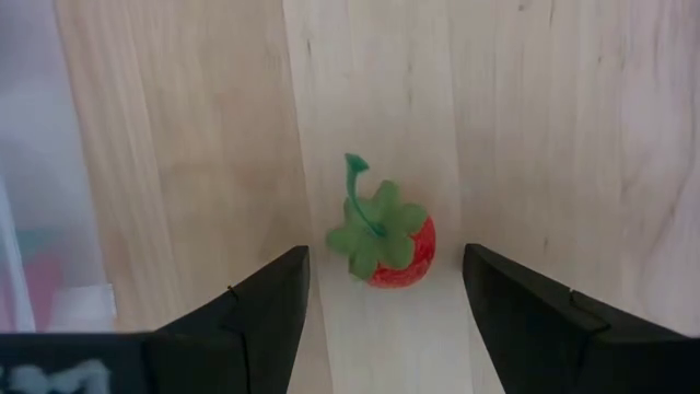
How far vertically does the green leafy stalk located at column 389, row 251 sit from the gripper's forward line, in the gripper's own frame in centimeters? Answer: up 0.1
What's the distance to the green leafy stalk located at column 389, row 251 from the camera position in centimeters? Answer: 11.2
